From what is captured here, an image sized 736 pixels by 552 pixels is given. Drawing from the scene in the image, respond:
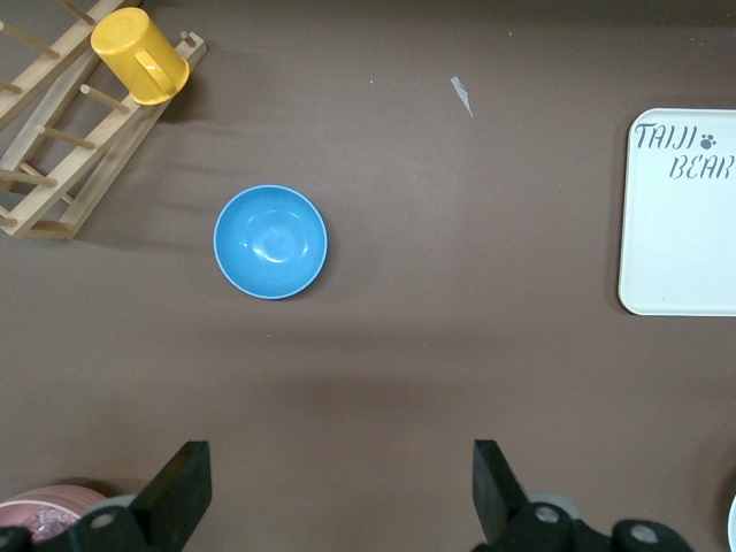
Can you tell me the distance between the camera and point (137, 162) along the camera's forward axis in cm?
56.9

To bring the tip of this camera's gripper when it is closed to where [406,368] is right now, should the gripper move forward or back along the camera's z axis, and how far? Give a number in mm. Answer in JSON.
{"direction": "forward", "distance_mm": 429}

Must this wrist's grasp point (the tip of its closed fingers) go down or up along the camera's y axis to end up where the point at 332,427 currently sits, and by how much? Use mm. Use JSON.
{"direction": "down", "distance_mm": 134}

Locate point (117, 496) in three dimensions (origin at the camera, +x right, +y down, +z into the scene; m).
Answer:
(-0.350, 0.296, 0.608)

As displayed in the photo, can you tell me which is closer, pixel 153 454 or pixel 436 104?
pixel 436 104

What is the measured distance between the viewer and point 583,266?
0.58m

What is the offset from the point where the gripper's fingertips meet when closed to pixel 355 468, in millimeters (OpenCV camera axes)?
(-11, 193, 441)

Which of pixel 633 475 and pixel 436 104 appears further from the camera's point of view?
pixel 633 475

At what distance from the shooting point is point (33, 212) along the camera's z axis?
0.49 metres

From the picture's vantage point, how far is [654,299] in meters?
0.59

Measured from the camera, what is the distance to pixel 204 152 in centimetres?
56.9

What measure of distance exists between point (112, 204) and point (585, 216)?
616 mm

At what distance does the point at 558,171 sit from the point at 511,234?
0.10 m

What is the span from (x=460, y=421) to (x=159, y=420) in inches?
16.03

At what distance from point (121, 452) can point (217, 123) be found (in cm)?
46.0

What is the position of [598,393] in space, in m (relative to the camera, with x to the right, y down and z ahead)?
(0.306, 0.152, 0.598)

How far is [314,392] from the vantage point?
1.955 ft

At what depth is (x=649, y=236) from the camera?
1.900 feet

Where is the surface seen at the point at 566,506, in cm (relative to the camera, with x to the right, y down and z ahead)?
(26.3, 30.5, 59.8)

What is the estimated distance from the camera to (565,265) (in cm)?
58.3

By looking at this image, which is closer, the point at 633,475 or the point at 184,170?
the point at 184,170

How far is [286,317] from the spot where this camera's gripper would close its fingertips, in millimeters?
435

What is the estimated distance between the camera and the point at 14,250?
578mm

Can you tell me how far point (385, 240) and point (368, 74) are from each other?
211mm

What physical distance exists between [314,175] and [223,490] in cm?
44.4
